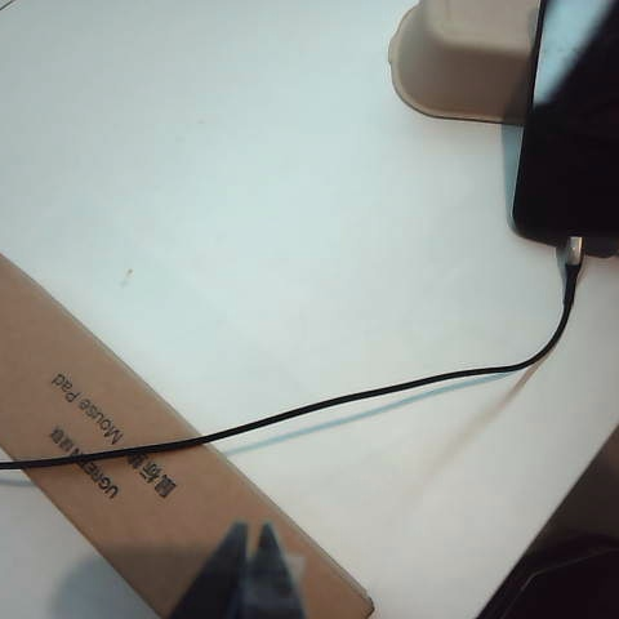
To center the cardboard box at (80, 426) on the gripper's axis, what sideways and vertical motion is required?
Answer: Left: 10.6cm, then down: 11.2cm.
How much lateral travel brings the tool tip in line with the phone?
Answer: Right: 18.2cm.
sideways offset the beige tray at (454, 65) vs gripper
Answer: Right: 10.5cm.
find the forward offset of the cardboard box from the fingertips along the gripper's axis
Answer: Roughly 16.2cm.
